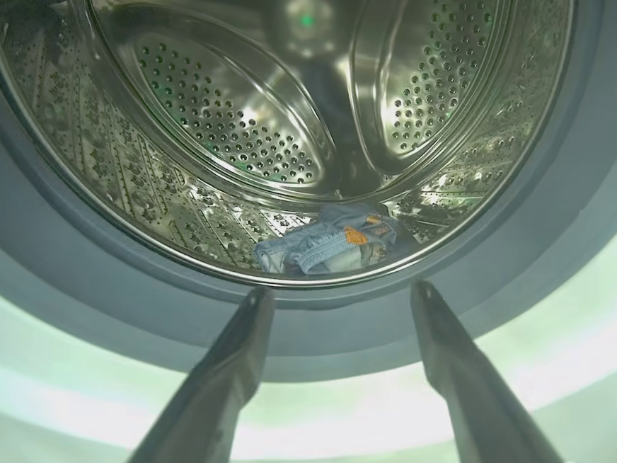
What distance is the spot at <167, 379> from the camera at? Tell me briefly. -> 205 mm or so.
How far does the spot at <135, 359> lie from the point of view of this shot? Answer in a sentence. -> That's 199 mm.
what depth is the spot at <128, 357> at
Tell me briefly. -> Close to 198 mm.
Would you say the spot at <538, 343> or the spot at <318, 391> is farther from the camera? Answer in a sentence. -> My answer is the spot at <318, 391>.
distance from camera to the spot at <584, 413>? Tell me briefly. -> 210 mm or so.
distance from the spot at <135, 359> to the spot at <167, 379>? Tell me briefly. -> Best guess: 21 mm.
